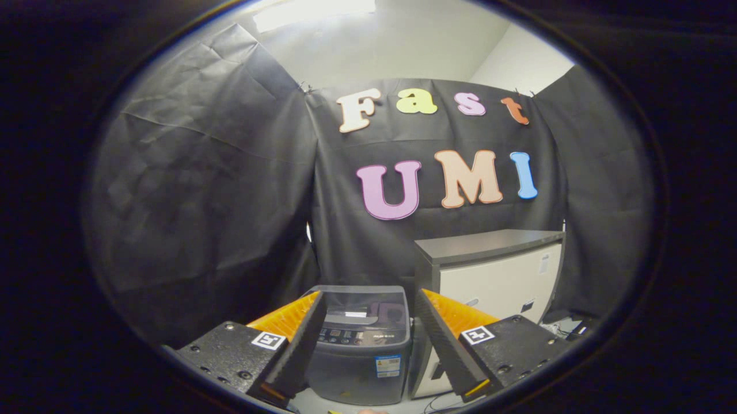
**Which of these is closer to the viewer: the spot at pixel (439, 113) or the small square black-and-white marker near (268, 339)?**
The small square black-and-white marker near (268, 339).

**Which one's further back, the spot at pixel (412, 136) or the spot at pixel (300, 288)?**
The spot at pixel (412, 136).

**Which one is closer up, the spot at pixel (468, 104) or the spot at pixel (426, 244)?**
The spot at pixel (426, 244).

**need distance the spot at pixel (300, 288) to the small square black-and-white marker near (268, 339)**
~30.4 inches.

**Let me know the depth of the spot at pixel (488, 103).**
~31.9 inches.

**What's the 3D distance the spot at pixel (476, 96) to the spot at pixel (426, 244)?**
~44.1 inches.

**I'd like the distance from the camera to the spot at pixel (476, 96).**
~32.4 inches.

